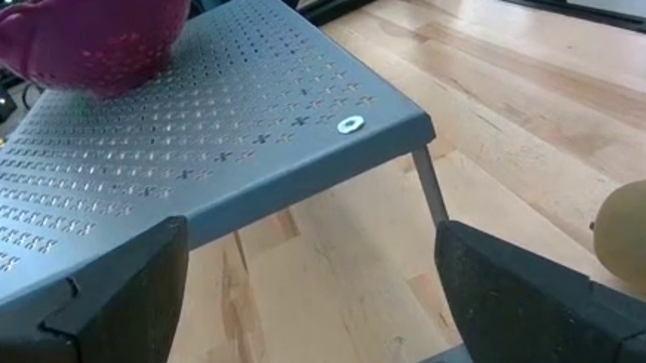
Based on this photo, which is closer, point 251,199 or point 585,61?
point 251,199

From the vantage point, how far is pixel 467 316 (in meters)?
0.10

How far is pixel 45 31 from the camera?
0.763ft

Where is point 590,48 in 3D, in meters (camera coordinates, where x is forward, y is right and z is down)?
(0.436, 0.231, -0.117)

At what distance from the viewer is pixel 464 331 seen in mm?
100

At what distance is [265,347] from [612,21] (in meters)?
0.43

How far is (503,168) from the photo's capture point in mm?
348

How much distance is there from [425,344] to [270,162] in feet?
0.51

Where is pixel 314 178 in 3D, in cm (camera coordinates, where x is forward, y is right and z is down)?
(14.6, -0.3, -0.1)

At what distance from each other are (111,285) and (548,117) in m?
0.38

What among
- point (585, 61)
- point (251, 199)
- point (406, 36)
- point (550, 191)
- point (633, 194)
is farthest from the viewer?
point (406, 36)

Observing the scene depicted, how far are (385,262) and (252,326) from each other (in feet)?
0.30

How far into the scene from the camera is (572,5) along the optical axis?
508mm

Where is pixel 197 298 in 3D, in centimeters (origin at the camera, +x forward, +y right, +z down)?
(33.3, -8.8, 8.2)

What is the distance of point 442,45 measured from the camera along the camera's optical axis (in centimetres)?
52.7

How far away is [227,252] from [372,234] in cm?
11.0

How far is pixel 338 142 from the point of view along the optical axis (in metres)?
0.14

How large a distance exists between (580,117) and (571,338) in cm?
34.1

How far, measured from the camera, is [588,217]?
29.6 centimetres

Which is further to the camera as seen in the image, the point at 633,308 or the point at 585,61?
the point at 585,61

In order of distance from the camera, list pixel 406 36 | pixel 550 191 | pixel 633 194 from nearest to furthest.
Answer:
pixel 633 194
pixel 550 191
pixel 406 36

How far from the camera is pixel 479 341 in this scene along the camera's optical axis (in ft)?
0.31

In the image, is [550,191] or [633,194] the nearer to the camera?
[633,194]
